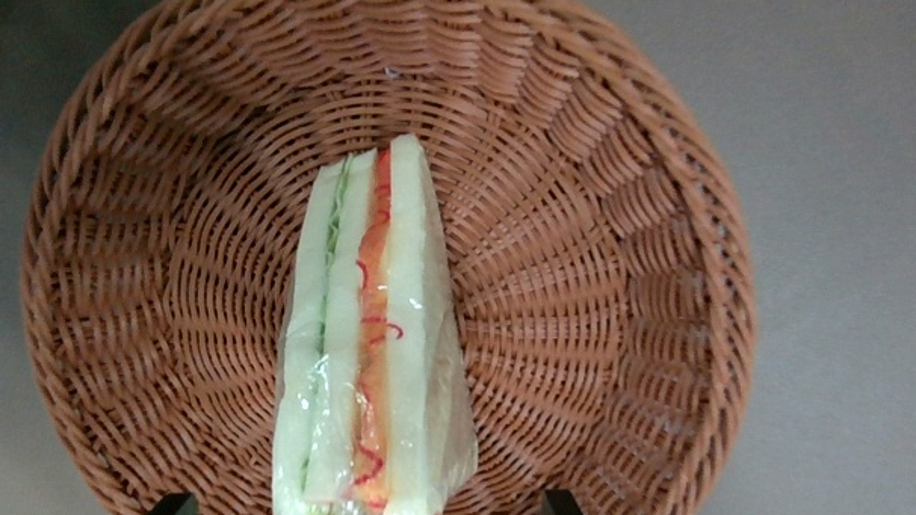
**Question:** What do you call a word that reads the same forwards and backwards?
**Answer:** A word that reads the same in both directions is called a palindrome.

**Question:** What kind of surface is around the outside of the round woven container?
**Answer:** It is a plain, smooth-looking grey surface.

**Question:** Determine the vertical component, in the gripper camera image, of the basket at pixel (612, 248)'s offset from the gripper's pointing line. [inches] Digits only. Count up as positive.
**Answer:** 2.6

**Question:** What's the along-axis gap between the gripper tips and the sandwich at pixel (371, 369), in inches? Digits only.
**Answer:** 1.0

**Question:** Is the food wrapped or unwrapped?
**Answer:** Wrapped in clear plastic

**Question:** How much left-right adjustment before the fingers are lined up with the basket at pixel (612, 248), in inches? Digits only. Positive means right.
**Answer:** 3.3

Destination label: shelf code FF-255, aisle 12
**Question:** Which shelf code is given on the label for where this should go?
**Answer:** The shelf code on the label is FF-255.

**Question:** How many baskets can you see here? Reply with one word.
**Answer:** One

